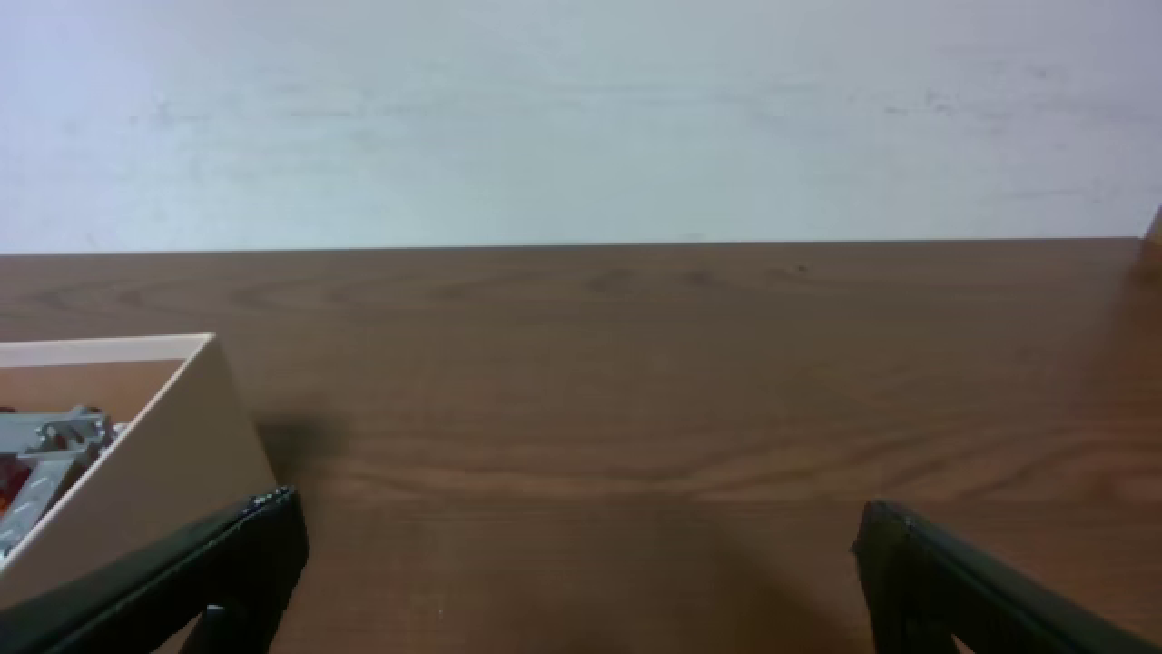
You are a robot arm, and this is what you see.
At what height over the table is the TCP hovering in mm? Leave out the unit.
167
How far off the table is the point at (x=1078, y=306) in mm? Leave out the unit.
0
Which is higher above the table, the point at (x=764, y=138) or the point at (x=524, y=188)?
point at (x=764, y=138)
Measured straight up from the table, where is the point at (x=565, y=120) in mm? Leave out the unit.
126
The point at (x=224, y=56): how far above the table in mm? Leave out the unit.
191
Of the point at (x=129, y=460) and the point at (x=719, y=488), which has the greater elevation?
point at (x=129, y=460)
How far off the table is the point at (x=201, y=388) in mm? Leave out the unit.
87
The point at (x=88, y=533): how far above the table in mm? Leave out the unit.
87
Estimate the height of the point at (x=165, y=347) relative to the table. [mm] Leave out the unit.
98
